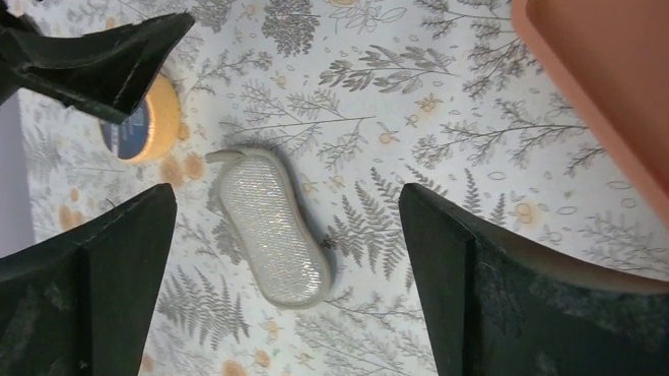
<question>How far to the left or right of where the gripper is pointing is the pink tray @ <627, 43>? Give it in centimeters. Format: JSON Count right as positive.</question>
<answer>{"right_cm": 18.2}</answer>
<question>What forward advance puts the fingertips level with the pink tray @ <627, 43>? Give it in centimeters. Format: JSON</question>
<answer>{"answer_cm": 10.6}</answer>
